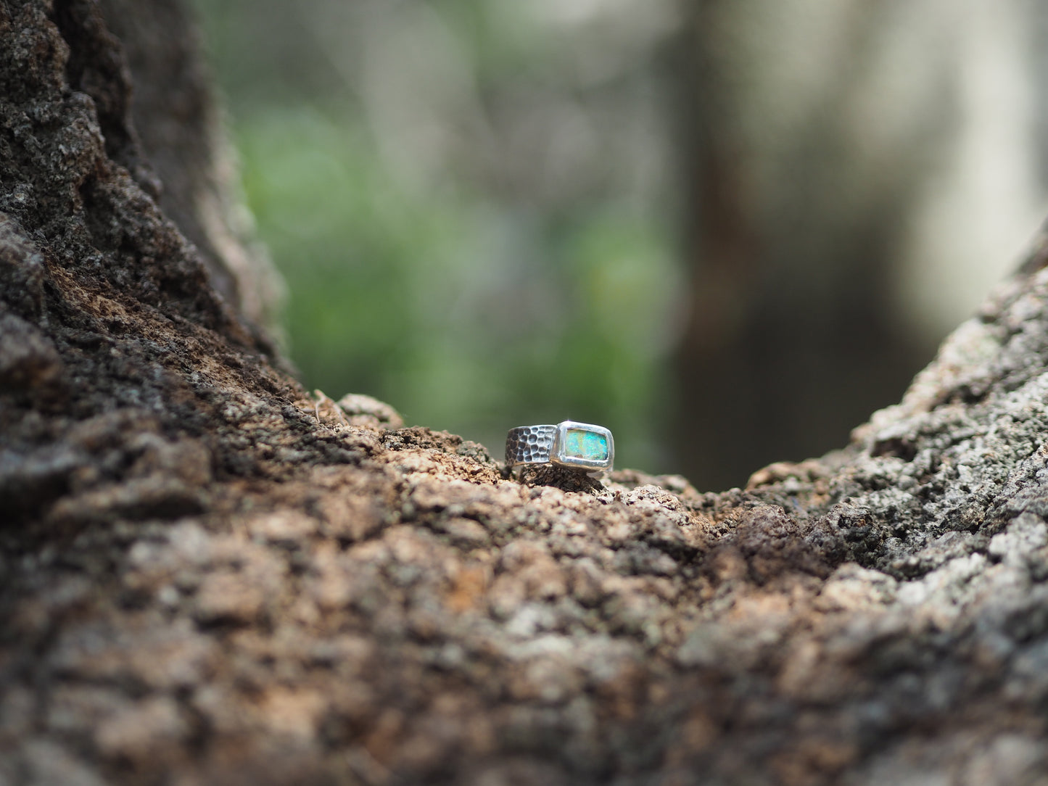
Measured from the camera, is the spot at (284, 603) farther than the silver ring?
no
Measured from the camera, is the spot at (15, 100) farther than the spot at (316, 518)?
yes
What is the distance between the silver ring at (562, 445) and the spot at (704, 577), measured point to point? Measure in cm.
4.9 centimeters
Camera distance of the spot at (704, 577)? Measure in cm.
17.5 centimeters
